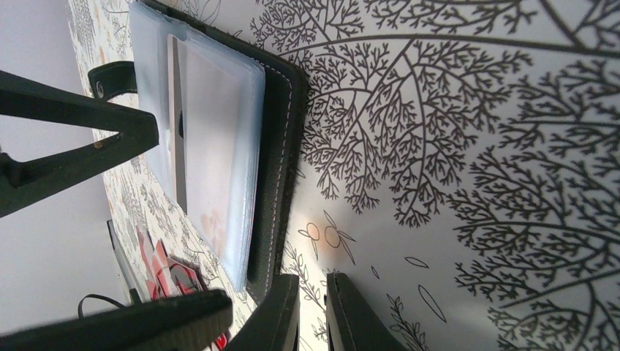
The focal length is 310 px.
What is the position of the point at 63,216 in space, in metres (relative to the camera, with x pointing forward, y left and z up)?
(0.631, 0.505, -0.078)

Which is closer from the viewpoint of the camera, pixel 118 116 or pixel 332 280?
pixel 332 280

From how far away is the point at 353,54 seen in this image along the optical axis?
7.3cm

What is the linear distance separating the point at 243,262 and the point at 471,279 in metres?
0.091

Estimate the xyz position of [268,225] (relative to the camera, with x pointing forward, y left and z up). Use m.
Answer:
(0.112, 0.015, -0.017)

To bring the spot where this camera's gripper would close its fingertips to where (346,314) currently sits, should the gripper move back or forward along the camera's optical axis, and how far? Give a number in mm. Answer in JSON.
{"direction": "back", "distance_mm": 29}

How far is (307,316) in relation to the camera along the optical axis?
0.116 m

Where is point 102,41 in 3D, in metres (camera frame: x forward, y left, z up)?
(0.301, 0.202, 0.133)

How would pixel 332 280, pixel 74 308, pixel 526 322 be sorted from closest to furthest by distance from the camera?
pixel 526 322, pixel 332 280, pixel 74 308

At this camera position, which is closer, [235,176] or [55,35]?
[235,176]

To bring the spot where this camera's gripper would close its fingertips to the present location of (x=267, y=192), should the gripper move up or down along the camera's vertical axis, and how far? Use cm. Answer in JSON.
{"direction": "up", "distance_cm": 2.9}

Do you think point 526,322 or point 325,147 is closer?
point 526,322

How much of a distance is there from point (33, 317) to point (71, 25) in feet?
2.045

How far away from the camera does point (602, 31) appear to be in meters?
0.041

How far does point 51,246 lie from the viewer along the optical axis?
641mm

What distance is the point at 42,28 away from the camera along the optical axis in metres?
0.493

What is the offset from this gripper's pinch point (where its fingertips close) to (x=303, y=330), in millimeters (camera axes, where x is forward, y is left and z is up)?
(24, 5, -24)

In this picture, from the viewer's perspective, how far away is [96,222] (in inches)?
26.71

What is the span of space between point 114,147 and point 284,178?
0.089 meters

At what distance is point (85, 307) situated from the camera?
741 millimetres

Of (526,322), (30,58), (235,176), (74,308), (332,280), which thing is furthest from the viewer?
(74,308)

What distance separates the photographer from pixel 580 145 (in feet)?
0.147

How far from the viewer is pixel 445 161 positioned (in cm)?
6.1

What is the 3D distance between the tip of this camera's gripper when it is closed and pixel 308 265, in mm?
13

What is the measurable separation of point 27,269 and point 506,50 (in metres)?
0.864

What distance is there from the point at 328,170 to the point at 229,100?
0.043 m

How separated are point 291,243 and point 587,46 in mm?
93
